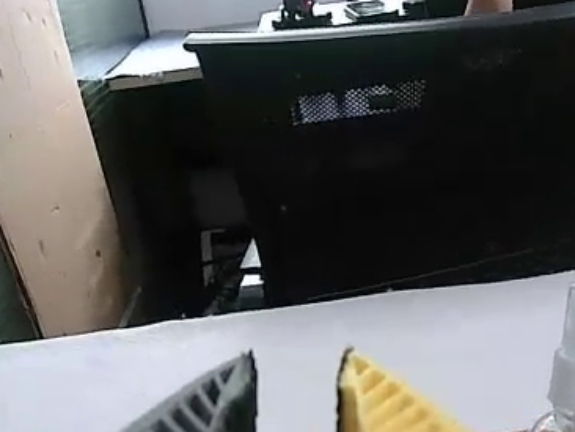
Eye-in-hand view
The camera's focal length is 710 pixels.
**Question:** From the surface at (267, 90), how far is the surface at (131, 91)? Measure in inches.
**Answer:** 47 in

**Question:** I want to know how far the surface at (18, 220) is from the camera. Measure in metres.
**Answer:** 1.14 m from the camera.

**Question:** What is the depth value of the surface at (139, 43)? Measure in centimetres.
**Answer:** Roughly 209 cm.

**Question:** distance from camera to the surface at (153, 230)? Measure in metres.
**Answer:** It's about 1.78 m away.

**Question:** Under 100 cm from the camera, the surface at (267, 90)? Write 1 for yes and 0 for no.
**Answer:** 1

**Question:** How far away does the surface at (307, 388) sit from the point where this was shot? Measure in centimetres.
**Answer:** Somewhere near 46 cm.

